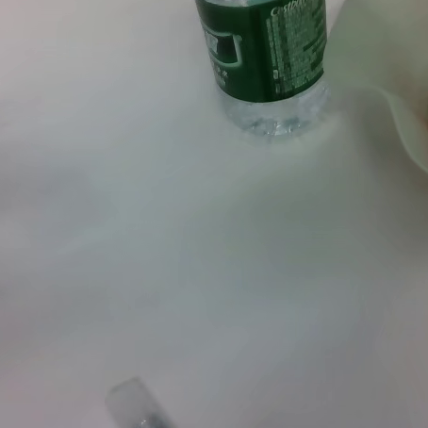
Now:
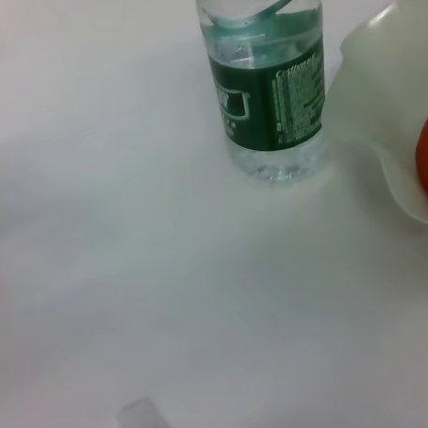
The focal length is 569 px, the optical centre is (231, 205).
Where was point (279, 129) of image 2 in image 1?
[276, 77]
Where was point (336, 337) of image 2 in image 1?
[342, 308]
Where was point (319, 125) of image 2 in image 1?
[320, 71]
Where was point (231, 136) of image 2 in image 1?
[223, 86]
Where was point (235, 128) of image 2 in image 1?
[226, 77]
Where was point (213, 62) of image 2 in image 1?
[199, 0]
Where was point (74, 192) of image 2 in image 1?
[55, 154]
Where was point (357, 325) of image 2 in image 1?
[366, 293]
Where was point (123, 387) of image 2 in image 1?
[110, 367]
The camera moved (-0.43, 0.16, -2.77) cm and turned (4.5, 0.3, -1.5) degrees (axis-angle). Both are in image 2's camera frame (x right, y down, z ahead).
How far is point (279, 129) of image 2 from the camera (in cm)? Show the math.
Same point in image 1: (276, 77)
Lens distortion: small
With the camera's turn undone = (276, 77) rotated by (-4.5, -0.3, 1.5) degrees = (275, 124)
Shift in y = 124 - 129 = -5 px, too small to triangulate
Depth ~ 29.6 cm
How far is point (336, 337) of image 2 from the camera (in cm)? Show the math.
Same point in image 1: (342, 308)
Lens distortion: small
With the camera's turn undone = (342, 308) rotated by (-4.5, -0.3, 1.5) degrees = (337, 358)
Shift in y = 358 - 337 = 21 px
Pixels from centre = 358 - 205 = 153 px
Depth = (focal length * move down - pixels from centre * move ahead) / shift = (569 * 0.16 - 153 * (-2.77)) / 21 = (91.04 - (-423.81)) / 21 = 514.85 / 21 = 24.5 cm
